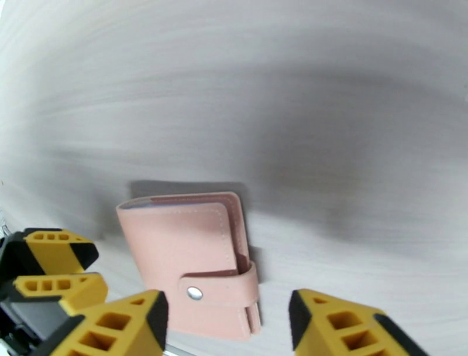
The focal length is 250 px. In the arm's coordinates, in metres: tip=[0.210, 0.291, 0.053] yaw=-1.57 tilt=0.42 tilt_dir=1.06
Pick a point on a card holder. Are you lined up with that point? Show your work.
Card holder: at (181, 246)
Where the gripper would land: (267, 250)
Gap right in the picture ≈ -0.043 m
Gap up in the picture ≈ 0.004 m
Picture right, in the arm's axes = (cos(yaw), sin(yaw)) = (cos(-1.57), sin(-1.57)) = (0.001, -1.000)
Picture up, in the arm's axes = (-sin(yaw), cos(yaw)) = (1.000, 0.001)
Move = gap right × picture right + gap up × picture up = -0.043 × (0.001, -1.000) + 0.004 × (1.000, 0.001) = (0.004, 0.043) m
Goal = tip + move = (0.210, 0.291) + (0.004, 0.043) = (0.214, 0.334) m
Length of the move = √(0.004² + 0.043²) = 0.043 m
Lined up (within 0.02 m)? 0.043 ≥ 0.02, so no
